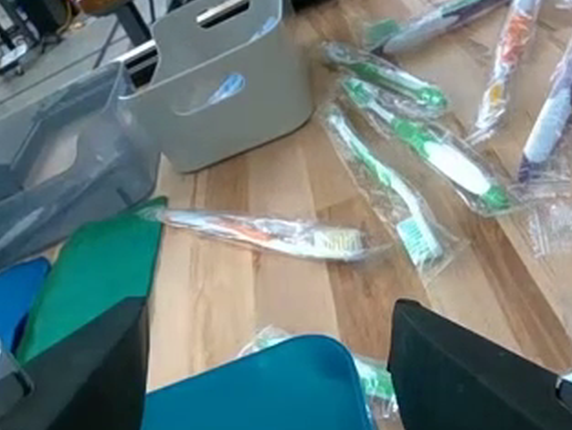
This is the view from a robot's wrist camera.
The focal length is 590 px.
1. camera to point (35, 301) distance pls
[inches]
17 inches
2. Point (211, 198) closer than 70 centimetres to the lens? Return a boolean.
true
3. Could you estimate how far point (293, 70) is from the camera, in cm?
45 centimetres
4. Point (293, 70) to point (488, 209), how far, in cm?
19 centimetres
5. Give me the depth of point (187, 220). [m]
0.42 metres
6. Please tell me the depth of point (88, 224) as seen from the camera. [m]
0.49 metres
